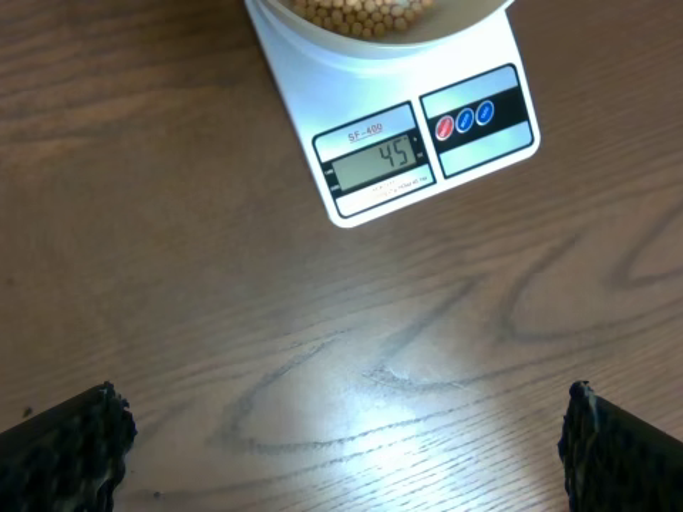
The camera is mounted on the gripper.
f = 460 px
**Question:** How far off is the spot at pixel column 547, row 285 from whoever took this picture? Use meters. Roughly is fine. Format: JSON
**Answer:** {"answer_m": 0.33}

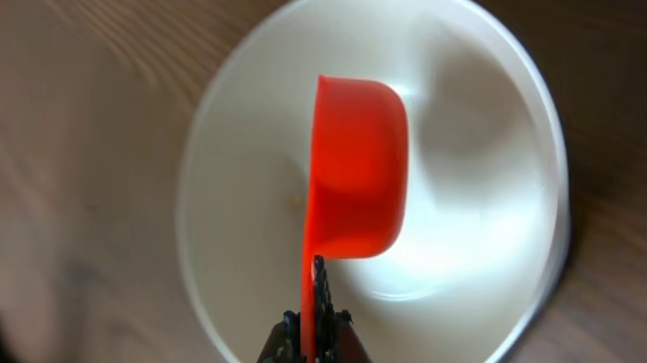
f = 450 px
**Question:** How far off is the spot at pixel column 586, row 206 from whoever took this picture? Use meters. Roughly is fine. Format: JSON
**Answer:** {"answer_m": 0.21}

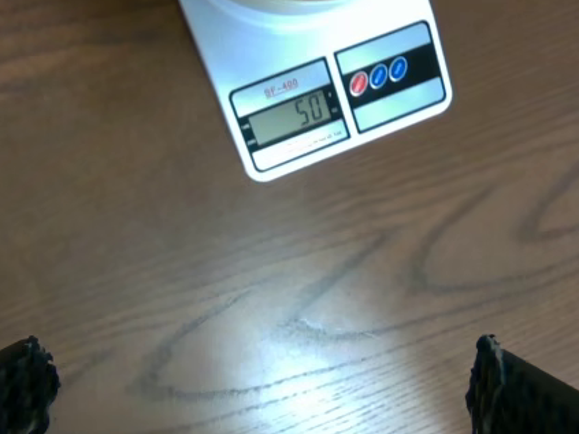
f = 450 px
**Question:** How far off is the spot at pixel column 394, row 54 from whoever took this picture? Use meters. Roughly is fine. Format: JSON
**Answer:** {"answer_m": 0.29}

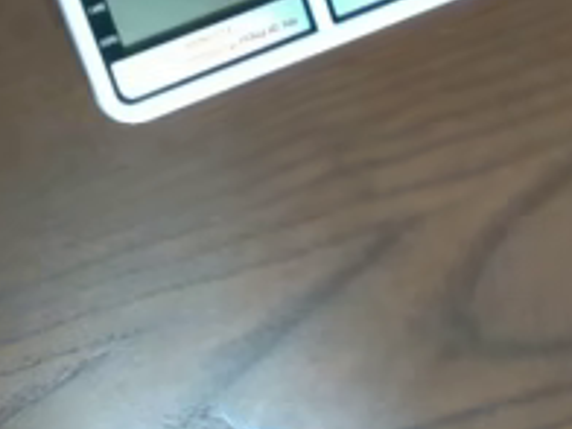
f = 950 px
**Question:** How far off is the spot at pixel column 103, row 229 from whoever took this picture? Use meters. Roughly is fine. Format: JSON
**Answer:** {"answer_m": 0.31}

